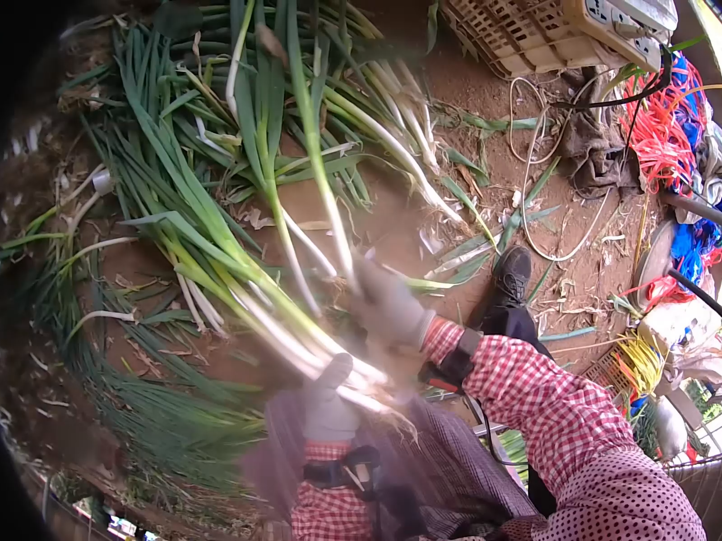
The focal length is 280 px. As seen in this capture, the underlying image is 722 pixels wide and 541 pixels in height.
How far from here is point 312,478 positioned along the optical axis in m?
0.263

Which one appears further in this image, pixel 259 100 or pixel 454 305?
pixel 454 305

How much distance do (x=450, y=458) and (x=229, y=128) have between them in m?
0.662

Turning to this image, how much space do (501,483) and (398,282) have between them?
33.7cm

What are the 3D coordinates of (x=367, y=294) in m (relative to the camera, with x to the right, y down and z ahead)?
(0.008, 0.031, 0.350)

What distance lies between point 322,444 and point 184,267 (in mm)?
305

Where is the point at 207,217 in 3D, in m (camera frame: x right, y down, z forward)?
(-0.205, -0.072, 0.323)

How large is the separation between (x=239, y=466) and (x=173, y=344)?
63.4 centimetres

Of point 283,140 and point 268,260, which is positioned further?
point 268,260

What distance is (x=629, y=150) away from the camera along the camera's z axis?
413 millimetres

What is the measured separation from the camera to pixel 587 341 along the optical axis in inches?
31.66

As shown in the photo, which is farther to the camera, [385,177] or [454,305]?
[454,305]

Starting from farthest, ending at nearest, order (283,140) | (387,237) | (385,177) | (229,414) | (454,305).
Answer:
(229,414), (454,305), (387,237), (385,177), (283,140)

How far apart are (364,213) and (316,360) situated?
1.035ft

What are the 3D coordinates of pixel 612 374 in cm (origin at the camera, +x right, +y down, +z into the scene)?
(108.3, 44.5, 76.6)

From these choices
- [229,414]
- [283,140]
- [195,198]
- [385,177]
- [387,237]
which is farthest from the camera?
[229,414]

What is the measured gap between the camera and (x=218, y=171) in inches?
17.49

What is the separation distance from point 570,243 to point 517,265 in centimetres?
22.5

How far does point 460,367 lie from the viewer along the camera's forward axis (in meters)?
0.294

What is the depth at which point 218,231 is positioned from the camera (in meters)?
0.321

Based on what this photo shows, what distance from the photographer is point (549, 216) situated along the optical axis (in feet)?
1.882

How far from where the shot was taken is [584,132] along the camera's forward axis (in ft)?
1.406

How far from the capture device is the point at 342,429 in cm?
29.9
